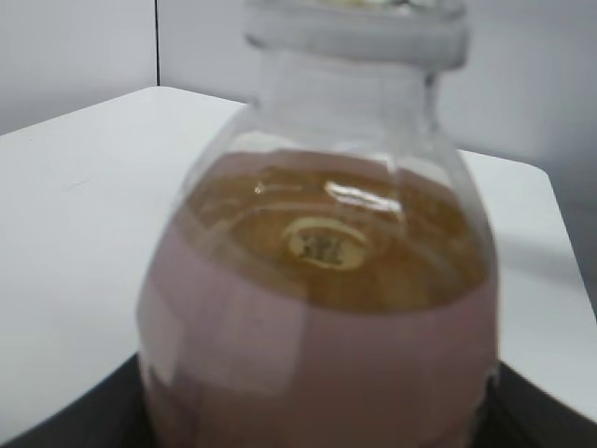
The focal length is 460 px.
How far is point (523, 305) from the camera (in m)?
0.265
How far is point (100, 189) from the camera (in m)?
0.326
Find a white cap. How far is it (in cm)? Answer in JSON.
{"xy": [420, 33], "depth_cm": 49.2}
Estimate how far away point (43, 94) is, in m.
0.484
